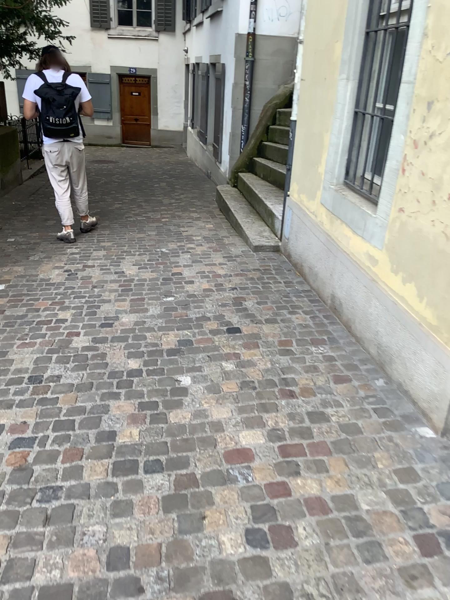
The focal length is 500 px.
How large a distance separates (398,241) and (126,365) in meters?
1.53

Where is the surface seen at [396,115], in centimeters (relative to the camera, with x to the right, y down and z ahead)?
(82, -85, 238)

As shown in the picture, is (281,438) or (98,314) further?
(98,314)

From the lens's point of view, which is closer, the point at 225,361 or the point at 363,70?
the point at 225,361

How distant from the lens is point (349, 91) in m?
3.27

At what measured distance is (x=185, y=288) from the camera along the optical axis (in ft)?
12.2

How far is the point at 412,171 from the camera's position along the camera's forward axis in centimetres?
225

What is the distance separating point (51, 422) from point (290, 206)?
8.24 feet

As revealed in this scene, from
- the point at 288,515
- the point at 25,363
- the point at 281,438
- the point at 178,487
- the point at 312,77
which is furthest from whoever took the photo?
the point at 312,77

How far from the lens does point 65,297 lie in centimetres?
355

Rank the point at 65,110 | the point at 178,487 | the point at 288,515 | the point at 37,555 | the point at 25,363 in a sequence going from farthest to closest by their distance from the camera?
the point at 65,110 → the point at 25,363 → the point at 178,487 → the point at 288,515 → the point at 37,555

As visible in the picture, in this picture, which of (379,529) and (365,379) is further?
(365,379)

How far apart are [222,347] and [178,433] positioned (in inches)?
31.5

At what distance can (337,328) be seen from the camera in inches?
122

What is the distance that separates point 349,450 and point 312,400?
0.36 metres

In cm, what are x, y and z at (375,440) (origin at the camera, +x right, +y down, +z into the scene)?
(63, 61, 207)

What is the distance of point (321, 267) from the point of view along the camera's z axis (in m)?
3.49

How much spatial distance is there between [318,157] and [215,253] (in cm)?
134

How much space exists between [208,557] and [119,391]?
105cm

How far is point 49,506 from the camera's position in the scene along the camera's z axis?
175 centimetres

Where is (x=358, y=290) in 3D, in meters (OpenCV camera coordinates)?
(0.77, -0.02, 2.86)

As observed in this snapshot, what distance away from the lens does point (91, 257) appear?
445 cm

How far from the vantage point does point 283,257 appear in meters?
4.37
